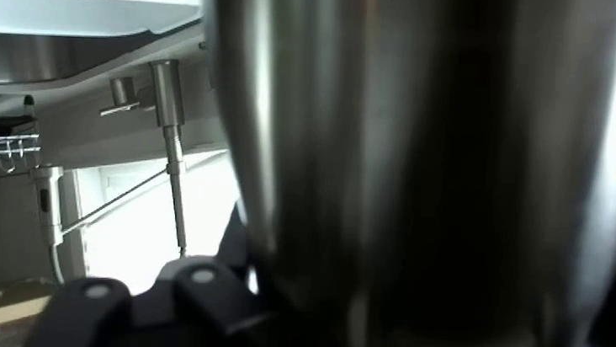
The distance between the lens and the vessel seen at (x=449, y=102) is 84 mm.
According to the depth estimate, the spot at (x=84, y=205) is 1596 mm from the camera.
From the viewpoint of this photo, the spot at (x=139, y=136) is 1259 mm away.
